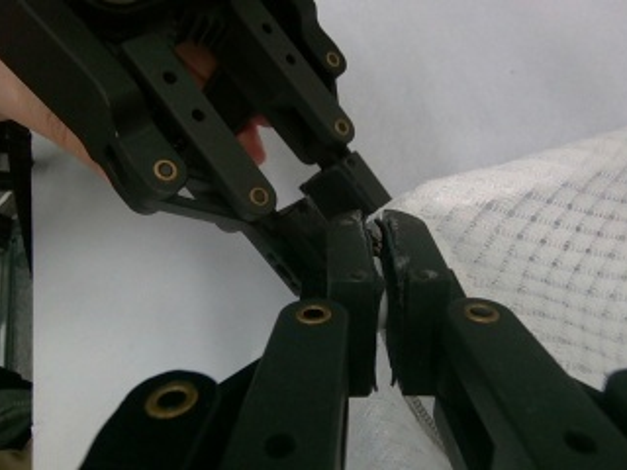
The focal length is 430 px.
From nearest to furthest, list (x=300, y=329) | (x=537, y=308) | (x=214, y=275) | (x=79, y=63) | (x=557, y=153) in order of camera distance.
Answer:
(x=300, y=329), (x=79, y=63), (x=537, y=308), (x=557, y=153), (x=214, y=275)

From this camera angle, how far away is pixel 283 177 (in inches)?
7.86

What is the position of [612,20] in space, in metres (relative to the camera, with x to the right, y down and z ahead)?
(0.132, -0.095, 0.177)

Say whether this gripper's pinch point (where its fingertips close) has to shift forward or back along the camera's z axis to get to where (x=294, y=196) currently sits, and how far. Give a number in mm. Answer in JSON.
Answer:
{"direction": "forward", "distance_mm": 81}

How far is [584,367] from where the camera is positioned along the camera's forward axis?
12.6 cm

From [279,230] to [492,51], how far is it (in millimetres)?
144

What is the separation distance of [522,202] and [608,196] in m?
0.03

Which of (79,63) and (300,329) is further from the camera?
(79,63)

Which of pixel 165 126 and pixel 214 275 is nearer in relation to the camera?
pixel 165 126

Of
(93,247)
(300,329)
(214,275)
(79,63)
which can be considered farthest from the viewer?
(93,247)

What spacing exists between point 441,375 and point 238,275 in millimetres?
125

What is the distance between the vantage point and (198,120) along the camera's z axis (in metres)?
0.11

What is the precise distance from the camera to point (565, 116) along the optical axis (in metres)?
0.17

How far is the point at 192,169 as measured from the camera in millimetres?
112

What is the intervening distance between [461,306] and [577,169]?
0.390 feet

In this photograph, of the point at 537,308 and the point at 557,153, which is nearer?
the point at 537,308

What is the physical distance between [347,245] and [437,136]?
117 millimetres

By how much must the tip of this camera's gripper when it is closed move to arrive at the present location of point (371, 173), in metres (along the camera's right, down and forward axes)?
(0.000, -0.026, 0.021)

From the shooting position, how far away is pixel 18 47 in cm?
9.8

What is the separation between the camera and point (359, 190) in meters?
0.13

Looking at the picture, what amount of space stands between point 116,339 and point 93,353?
0.041ft

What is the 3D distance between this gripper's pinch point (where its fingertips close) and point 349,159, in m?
0.04

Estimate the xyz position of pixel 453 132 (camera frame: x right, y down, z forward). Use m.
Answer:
(0.061, -0.045, 0.181)

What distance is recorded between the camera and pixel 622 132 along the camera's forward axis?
0.506 ft

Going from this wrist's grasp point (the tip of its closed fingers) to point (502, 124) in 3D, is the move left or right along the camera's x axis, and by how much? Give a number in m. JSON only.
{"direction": "right", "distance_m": 0.062}

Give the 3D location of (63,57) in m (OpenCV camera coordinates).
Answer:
(-0.053, -0.038, 0.094)

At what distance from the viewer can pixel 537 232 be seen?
149mm
